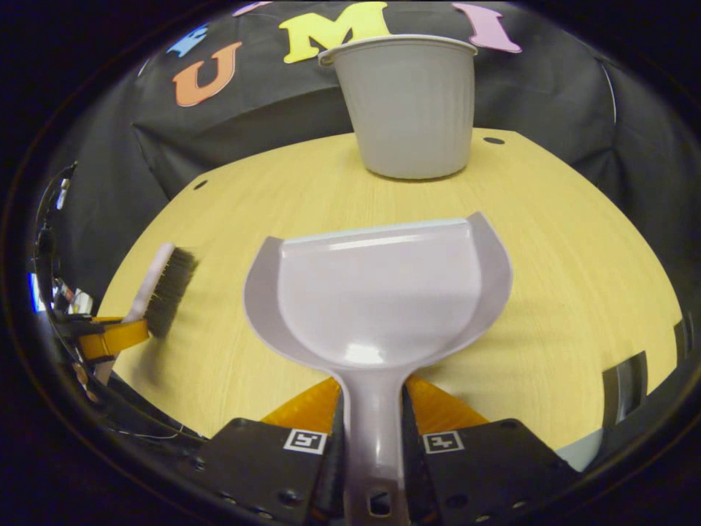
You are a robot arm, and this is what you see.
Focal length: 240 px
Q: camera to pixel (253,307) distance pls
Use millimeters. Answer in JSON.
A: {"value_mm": 158}
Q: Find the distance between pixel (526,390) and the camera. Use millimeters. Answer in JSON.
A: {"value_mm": 96}
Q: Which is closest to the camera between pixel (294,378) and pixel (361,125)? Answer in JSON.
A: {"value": "pixel (294,378)"}
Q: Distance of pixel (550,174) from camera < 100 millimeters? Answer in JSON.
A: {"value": false}
